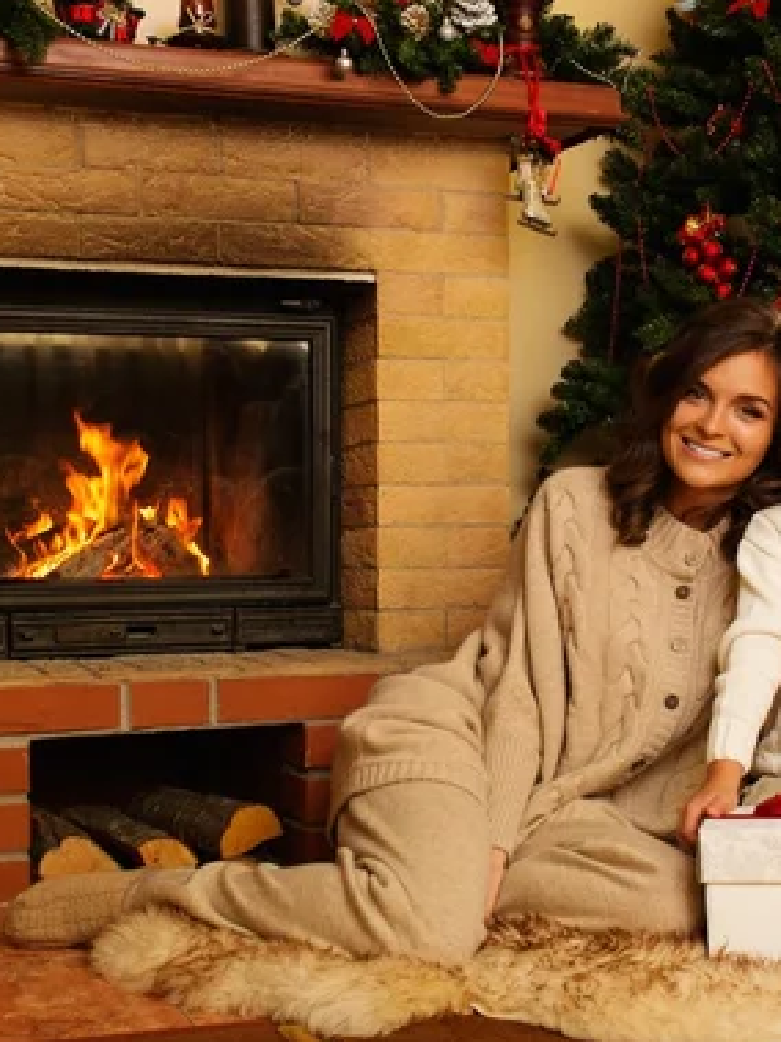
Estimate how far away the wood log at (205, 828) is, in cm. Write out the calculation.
Endpoints: (127, 807), (280, 838)
True size ≈ 25.5 cm
Size in the image = √((280 - 127)² + (838 - 807)²) = 156 px
Focal length ≈ 1730 px
Depth = focal length · true size / size in the image = 1730 · 25.5 / 156 = 282.8 cm
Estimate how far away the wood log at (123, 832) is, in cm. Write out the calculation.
Endpoints: (70, 808), (193, 866)
True size ≈ 22.2 cm
Size in the image = √((193 - 70)² + (866 - 808)²) = 136 px
Depth = focal length · true size / size in the image = 1730 · 22.2 / 136 = 282.4 cm
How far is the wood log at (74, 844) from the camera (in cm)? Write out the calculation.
Endpoints: (30, 864), (118, 864)
True size ≈ 13.9 cm
Size in the image = 118 - 30 = 88 px
Depth = focal length · true size / size in the image = 1730 · 13.9 / 88 = 273.3 cm
